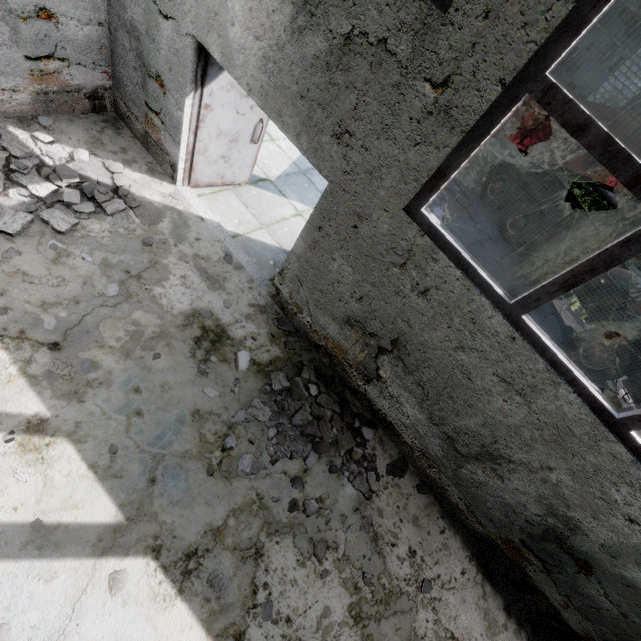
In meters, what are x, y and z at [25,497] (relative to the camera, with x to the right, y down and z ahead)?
(-2.66, 1.59, 2.89)

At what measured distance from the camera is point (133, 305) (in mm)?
4121

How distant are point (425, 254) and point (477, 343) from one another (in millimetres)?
1019

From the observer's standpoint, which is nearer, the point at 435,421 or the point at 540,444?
the point at 540,444

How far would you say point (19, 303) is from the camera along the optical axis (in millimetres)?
3582

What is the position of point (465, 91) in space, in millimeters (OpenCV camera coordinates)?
(1052, -1664, 2330)

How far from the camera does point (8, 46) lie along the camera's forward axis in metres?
4.08

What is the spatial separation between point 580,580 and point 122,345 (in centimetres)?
604

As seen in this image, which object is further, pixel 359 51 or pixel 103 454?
pixel 103 454

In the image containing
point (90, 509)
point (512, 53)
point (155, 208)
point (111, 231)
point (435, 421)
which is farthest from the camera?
point (155, 208)

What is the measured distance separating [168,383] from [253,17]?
395 centimetres

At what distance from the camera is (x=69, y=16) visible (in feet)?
13.9

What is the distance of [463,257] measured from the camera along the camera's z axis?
2.93m

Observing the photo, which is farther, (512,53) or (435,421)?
(435,421)

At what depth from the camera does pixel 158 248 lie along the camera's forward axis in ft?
15.3

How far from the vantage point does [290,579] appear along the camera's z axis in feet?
11.3

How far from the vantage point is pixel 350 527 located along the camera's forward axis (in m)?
3.98

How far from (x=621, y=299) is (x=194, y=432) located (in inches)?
398

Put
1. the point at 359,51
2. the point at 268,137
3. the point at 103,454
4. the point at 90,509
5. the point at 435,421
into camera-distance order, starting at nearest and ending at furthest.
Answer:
the point at 359,51, the point at 90,509, the point at 103,454, the point at 435,421, the point at 268,137

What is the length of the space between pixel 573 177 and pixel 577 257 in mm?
12493

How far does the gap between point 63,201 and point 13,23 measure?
2.11m

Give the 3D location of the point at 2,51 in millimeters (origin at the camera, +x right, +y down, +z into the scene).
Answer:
(-4046, -3422, 4078)

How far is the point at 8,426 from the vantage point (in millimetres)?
3062
